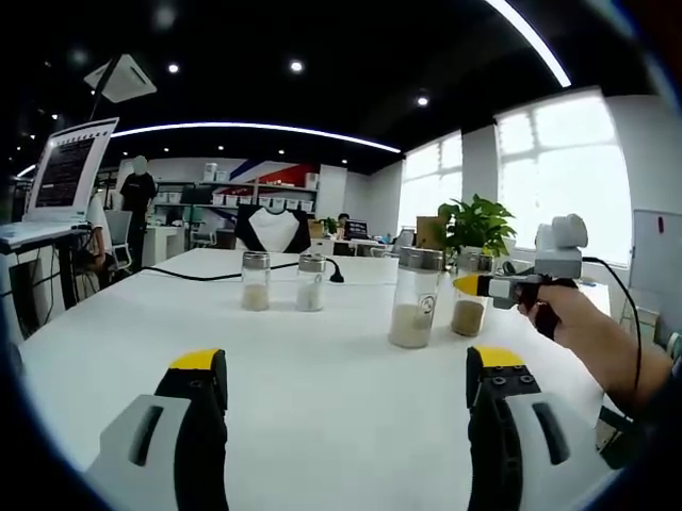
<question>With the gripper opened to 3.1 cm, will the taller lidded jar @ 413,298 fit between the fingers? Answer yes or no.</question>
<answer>No</answer>
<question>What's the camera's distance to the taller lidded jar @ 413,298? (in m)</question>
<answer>It's 0.245 m away.</answer>
